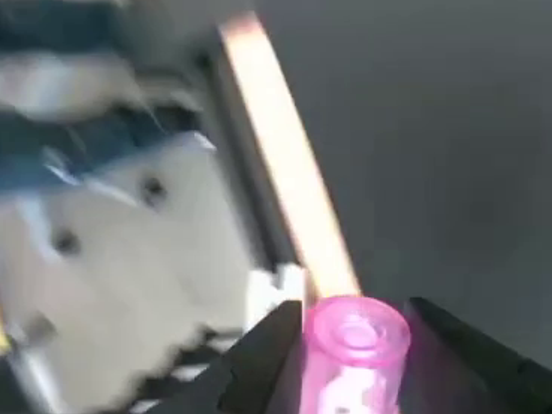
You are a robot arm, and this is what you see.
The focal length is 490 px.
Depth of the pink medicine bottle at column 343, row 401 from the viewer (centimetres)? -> 9.1
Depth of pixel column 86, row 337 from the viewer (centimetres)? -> 141.8
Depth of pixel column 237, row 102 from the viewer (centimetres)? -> 16.2
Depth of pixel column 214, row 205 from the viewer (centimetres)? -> 106.5
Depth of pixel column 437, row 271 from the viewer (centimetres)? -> 14.5
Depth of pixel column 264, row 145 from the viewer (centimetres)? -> 16.1
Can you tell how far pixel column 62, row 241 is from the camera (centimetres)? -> 134.6
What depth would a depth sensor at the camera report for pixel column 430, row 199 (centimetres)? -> 14.0
